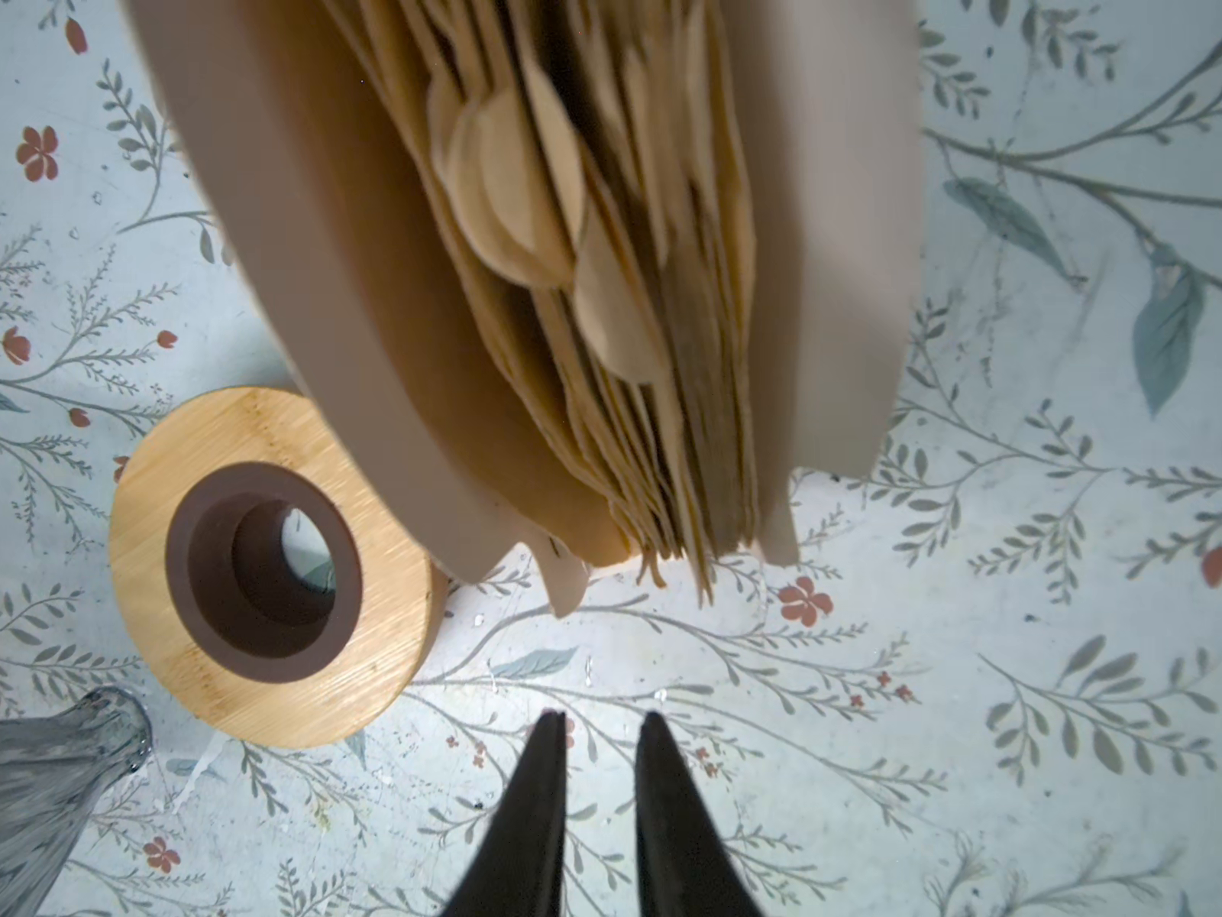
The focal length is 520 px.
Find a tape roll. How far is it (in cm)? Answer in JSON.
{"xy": [284, 660], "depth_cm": 14.8}
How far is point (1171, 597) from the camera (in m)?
0.142
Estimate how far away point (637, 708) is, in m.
0.165
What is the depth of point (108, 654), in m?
0.189
